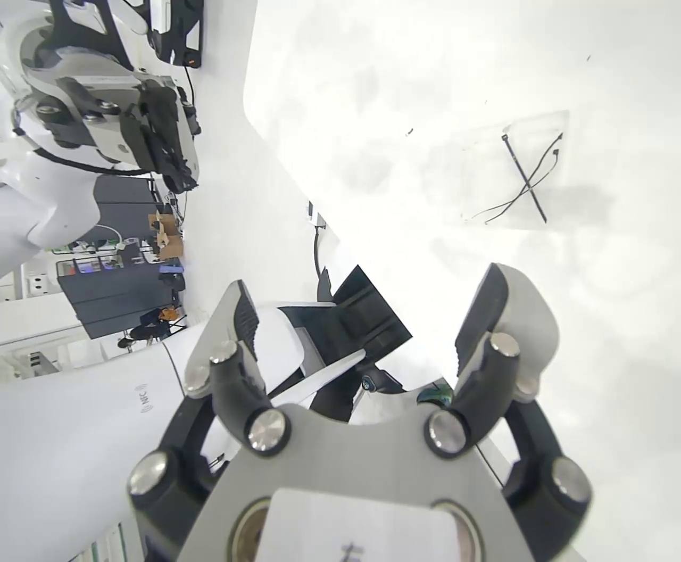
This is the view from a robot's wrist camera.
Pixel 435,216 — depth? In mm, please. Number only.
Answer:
307
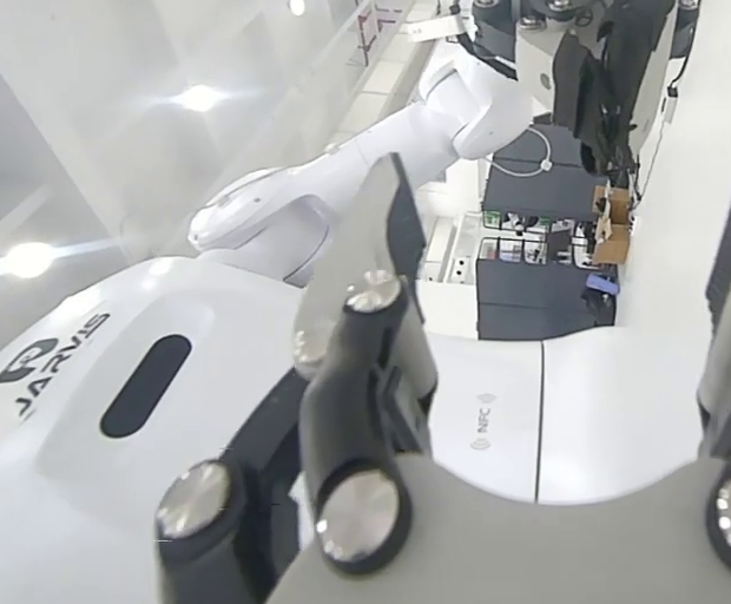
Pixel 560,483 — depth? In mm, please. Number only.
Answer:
347
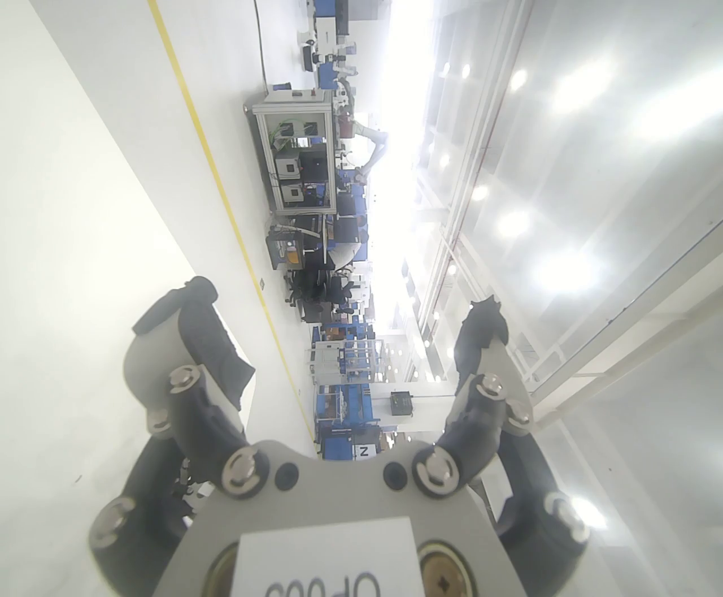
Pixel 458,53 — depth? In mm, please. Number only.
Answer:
5244
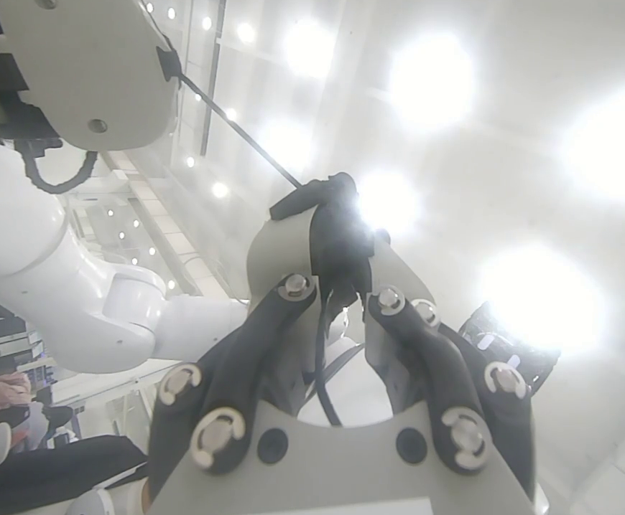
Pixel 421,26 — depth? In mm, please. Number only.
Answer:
3744
